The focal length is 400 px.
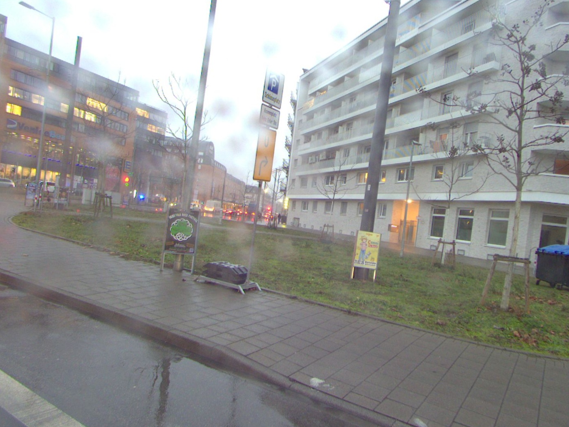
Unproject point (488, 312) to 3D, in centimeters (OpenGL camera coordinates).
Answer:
(382, -178, -732)

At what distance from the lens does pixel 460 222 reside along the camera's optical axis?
29.3 meters

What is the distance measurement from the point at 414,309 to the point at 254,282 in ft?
10.3

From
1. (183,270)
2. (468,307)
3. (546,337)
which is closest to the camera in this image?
(546,337)

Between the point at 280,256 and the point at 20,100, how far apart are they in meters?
88.2

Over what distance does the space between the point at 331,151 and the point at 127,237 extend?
38.8 meters

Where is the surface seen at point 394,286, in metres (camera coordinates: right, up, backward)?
(2.76, -1.74, -9.87)

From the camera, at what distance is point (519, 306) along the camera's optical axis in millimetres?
8841

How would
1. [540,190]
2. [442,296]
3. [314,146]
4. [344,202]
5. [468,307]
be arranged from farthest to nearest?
[314,146] > [344,202] > [540,190] > [442,296] > [468,307]

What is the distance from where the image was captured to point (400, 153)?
34320mm

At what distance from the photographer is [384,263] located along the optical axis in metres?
14.8

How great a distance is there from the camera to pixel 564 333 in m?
6.57

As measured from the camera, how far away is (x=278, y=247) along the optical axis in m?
16.2

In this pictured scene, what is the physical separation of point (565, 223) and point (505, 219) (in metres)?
6.10

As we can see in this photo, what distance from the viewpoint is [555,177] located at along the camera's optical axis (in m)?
22.6

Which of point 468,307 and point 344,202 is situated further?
point 344,202

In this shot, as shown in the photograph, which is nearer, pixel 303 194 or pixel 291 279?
pixel 291 279

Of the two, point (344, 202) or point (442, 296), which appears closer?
point (442, 296)

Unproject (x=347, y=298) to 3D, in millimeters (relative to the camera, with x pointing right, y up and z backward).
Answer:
(1194, -1546, -7542)

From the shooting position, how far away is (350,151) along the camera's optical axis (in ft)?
143

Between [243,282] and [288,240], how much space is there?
1473cm

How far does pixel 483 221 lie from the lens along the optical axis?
26.8 meters

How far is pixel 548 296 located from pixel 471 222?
20.6 m
